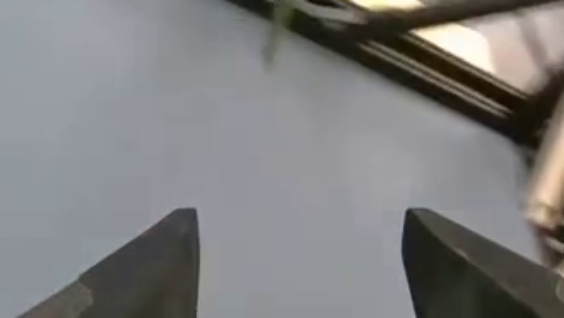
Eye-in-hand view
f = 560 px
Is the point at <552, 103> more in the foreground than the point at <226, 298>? no
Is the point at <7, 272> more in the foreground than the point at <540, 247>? yes
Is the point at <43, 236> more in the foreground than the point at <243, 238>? yes
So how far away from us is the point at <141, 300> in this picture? 6.9 centimeters
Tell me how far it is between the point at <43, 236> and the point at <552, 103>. 50.8 centimeters
